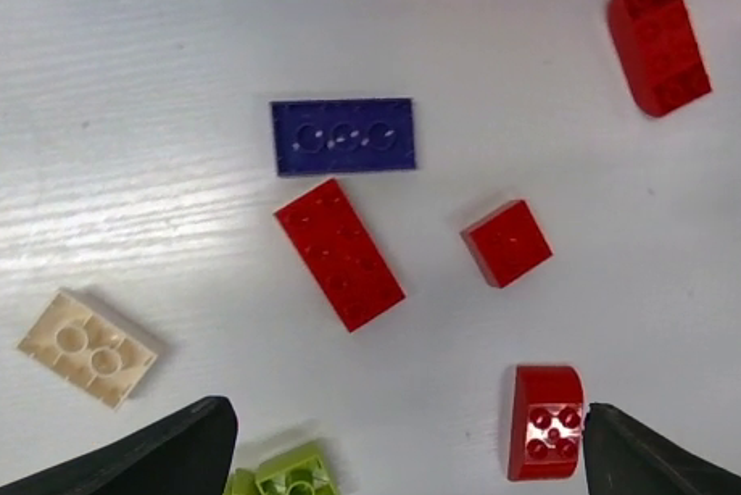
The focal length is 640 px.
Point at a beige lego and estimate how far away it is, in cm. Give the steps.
Pixel: (91, 347)
Edges: (39, 318), (137, 380)
Apparent size = sqrt((137 - 39)^2 + (380 - 318)^2) = 116 px
Real size: about 4.6 cm
Depth = focal length * real size / apparent size = 640 * 4.6 / 116 = 25.4 cm
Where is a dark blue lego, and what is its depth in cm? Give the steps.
Pixel: (343, 134)
Edges: (274, 140), (414, 132)
Apparent size = sqrt((414 - 274)^2 + (140 - 132)^2) = 140 px
Real size: about 6.3 cm
Depth = focal length * real size / apparent size = 640 * 6.3 / 140 = 28.8 cm
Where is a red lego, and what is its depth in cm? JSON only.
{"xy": [548, 423], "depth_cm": 32.4}
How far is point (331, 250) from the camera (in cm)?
28.2
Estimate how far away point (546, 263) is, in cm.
32.8
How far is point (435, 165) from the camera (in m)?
0.305
